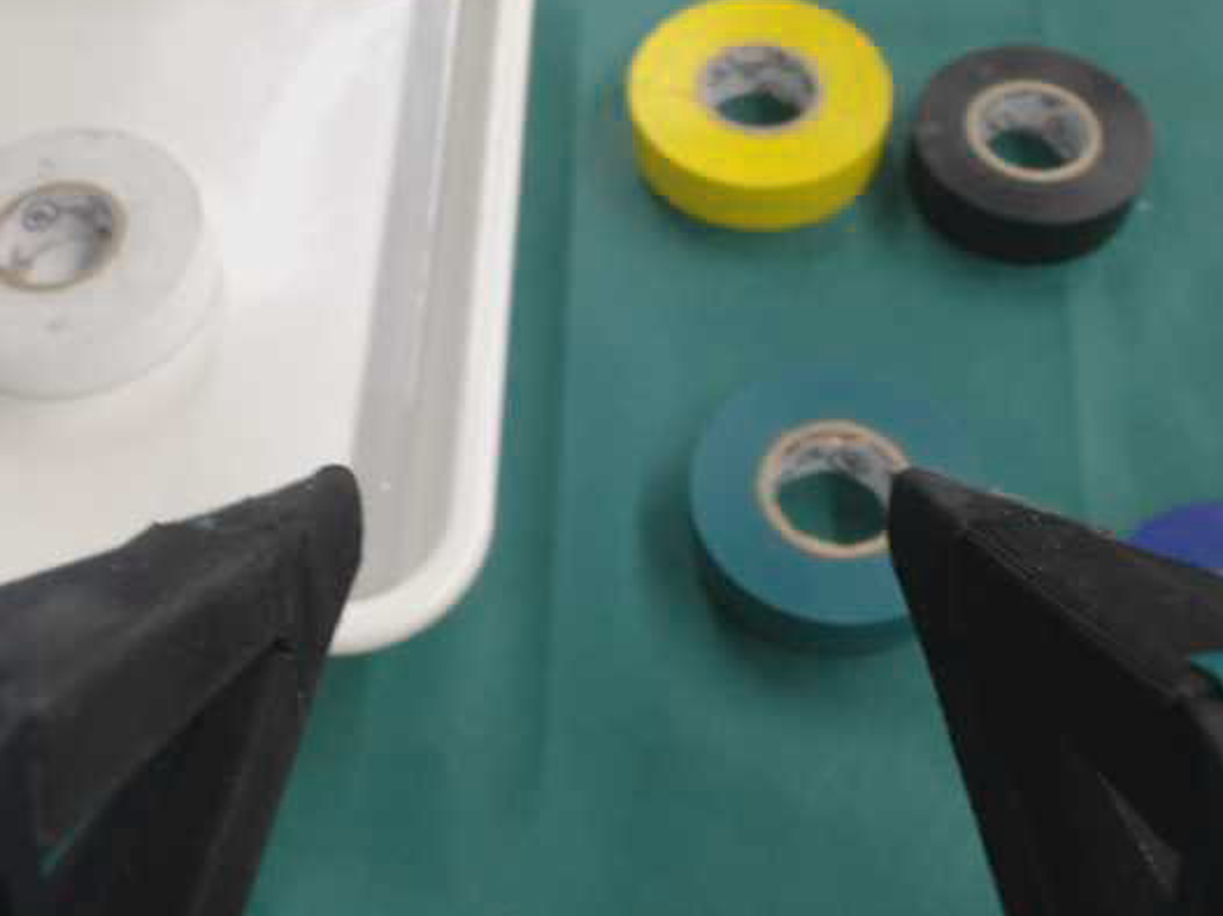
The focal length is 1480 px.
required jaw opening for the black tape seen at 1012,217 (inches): 2.5
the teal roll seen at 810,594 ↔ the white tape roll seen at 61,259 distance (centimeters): 22.0
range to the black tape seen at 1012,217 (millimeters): 395
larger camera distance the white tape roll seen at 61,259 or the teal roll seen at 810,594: white tape roll
